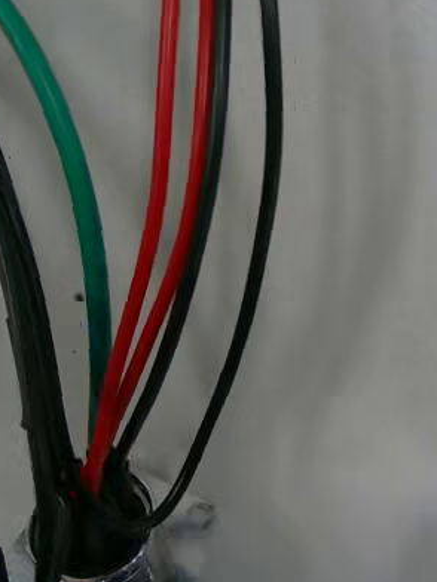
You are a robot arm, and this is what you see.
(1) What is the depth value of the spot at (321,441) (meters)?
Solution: 0.117 meters
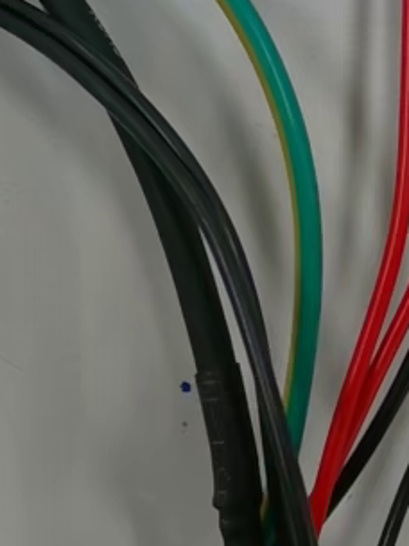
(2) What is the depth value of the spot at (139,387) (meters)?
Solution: 0.113 meters
